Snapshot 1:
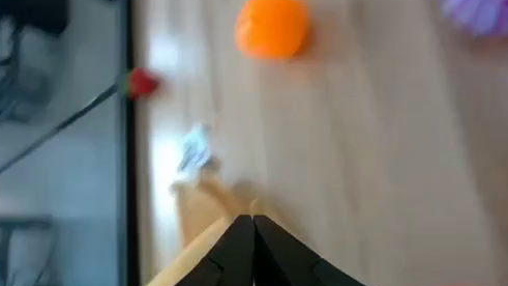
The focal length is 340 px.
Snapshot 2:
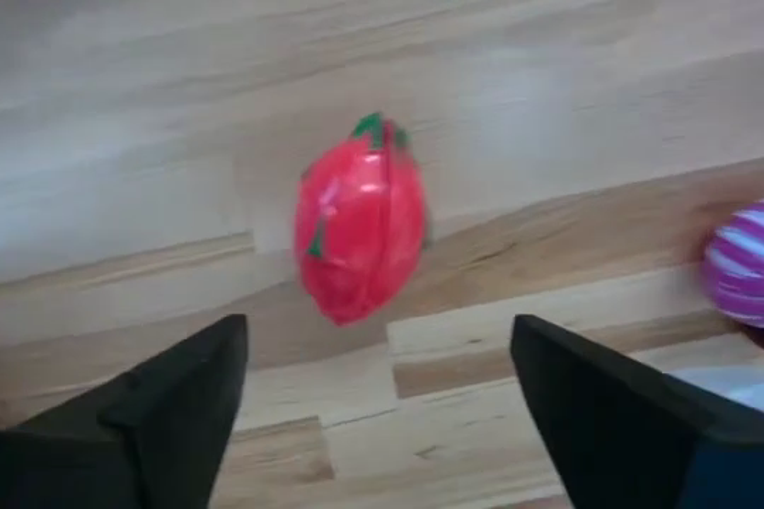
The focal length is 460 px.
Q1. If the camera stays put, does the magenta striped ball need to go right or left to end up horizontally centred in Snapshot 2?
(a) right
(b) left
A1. b

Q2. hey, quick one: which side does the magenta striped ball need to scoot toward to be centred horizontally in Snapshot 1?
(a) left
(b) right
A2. a

